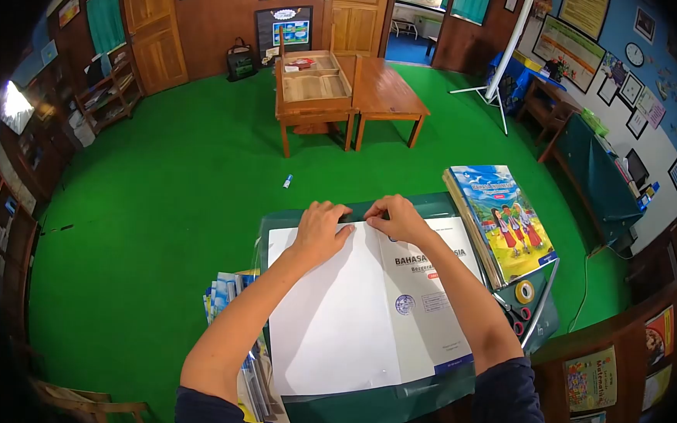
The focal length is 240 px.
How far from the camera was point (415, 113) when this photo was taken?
137.4 cm

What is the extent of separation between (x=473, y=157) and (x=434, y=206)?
4.913ft

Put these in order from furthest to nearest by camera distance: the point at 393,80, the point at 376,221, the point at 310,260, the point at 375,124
the point at 375,124 → the point at 393,80 → the point at 376,221 → the point at 310,260

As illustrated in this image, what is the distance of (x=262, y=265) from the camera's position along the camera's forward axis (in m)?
0.40

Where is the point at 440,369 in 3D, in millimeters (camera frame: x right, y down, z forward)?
(163, 258, 297)

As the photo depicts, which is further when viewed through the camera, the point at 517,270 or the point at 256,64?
the point at 256,64

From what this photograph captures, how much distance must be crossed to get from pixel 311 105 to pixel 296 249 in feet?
3.57

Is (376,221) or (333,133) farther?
(333,133)

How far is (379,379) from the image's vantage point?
0.968ft

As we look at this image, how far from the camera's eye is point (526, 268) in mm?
364

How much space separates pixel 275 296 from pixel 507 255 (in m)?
0.43

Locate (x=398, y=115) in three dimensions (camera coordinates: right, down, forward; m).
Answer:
(0.359, -0.583, 1.322)

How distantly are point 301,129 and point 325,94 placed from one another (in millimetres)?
308

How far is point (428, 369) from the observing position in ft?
0.97

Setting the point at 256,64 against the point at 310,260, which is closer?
the point at 310,260

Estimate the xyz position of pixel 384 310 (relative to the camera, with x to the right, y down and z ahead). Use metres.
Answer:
(0.074, 0.161, 0.356)

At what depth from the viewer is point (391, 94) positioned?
1.47 metres

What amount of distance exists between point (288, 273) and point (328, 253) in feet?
0.25

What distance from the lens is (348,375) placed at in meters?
0.30

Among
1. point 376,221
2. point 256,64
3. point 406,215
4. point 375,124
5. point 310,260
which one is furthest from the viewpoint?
point 256,64

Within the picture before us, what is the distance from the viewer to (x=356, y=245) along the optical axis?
0.41 meters

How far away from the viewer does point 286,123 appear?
4.227ft

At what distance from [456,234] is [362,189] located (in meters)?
1.03
